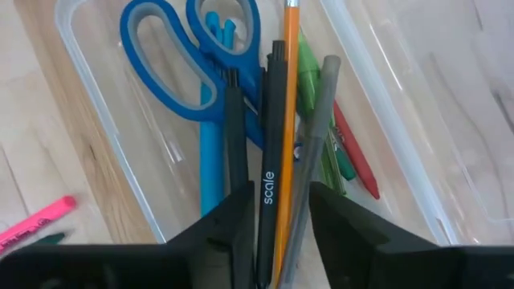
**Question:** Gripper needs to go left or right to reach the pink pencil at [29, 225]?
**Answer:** It's left for the pink pencil at [29, 225].

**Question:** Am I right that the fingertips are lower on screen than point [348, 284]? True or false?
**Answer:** False.

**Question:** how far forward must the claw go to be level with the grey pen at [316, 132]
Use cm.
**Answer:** About 3.2 cm.

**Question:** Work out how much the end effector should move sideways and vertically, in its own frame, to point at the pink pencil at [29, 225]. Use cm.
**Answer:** Shift 15.2 cm left and 4.6 cm down.

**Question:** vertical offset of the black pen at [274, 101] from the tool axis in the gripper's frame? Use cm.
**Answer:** You'd move 3.1 cm up.

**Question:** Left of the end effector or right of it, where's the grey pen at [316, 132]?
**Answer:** Should be right.

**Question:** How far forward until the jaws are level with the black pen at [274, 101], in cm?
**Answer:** About 3.4 cm along the axis.

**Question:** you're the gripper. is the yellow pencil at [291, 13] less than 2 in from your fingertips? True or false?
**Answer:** False.

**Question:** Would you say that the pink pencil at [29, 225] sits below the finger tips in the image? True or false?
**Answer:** True.

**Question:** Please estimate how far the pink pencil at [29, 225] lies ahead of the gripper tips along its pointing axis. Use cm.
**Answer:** Roughly 3.7 cm ahead of the tips.

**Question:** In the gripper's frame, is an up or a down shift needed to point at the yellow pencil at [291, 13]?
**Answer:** Move up.

